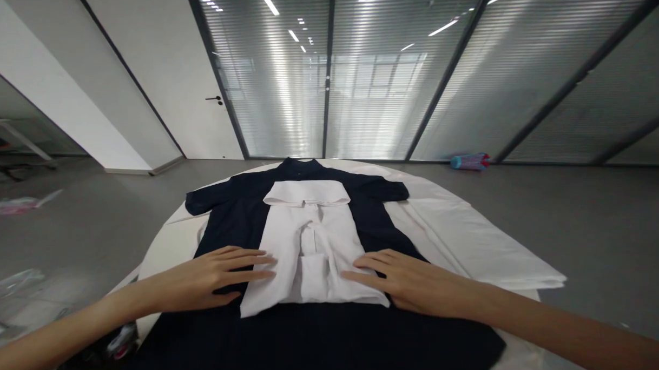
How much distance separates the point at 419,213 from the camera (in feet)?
1.43

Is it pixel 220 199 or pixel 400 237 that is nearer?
pixel 400 237

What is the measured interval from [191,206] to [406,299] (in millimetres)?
545

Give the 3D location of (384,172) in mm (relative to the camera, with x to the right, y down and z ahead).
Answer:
(190, -62, 645)

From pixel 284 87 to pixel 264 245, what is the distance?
4.18 meters

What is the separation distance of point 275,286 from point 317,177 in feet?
1.41

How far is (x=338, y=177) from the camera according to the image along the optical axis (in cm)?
60.7

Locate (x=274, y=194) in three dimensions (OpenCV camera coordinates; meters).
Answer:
(-0.157, 0.036, 0.464)

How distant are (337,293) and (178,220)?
44.0cm

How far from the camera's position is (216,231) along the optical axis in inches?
14.89

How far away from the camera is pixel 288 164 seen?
65.6 cm

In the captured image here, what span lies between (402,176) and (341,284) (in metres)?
0.49

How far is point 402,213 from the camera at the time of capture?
1.486ft

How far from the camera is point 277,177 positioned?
58.4 centimetres

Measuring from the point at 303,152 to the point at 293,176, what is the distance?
17.298 feet

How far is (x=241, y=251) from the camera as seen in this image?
0.27 m

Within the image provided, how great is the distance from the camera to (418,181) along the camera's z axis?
2.030 ft

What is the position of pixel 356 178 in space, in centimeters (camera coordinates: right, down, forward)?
(8.9, -3.3, 60.6)

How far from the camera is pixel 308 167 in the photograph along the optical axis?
648mm
